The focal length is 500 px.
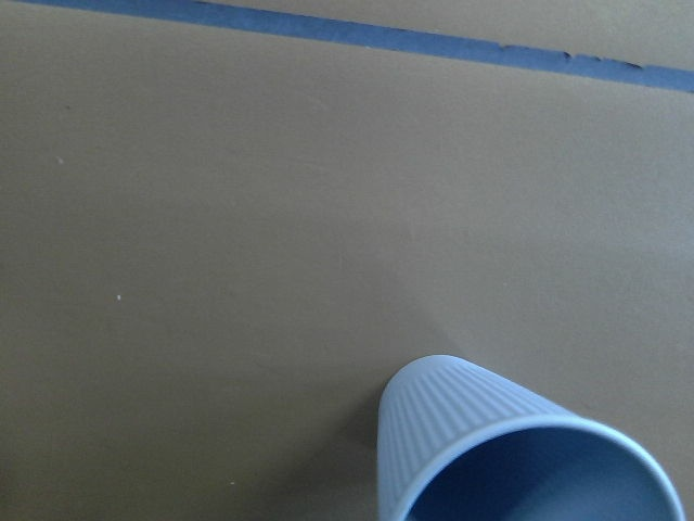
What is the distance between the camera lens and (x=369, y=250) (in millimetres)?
230

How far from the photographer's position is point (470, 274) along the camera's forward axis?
0.768 feet

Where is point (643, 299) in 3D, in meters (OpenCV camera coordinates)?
(0.142, 0.017, 0.241)

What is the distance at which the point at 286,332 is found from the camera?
0.230 m

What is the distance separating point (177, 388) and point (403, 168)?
0.143 m

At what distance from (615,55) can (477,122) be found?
7.2 centimetres

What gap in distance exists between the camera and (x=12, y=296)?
22.0cm

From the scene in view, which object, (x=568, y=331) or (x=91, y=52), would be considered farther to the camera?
(x=568, y=331)

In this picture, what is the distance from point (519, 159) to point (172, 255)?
16.3cm

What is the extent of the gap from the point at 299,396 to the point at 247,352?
3.2cm

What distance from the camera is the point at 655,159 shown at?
0.776ft

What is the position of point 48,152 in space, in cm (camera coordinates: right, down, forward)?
(-12.9, -4.8, 21.7)

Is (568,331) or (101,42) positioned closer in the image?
(101,42)

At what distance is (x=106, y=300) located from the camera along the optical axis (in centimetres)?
22.3

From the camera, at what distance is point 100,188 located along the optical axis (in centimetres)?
22.0

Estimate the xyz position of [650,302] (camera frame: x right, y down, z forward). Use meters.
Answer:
(0.145, 0.019, 0.241)

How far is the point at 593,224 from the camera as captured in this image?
0.237m

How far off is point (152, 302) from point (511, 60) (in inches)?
7.67

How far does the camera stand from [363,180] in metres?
0.228

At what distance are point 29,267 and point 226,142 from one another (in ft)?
0.333
